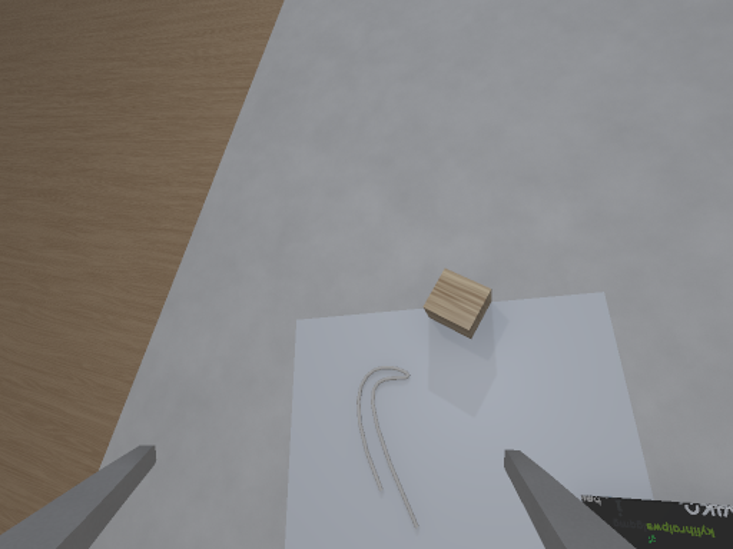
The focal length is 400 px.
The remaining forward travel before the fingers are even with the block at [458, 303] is 22.0 centimeters.
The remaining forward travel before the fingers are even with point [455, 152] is 34.7 centimeters.
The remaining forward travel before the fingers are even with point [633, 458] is 16.2 centimeters.
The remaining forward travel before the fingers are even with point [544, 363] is 21.2 centimeters.
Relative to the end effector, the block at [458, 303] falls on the right.
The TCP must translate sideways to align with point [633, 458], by 21.5 centimeters to the right.
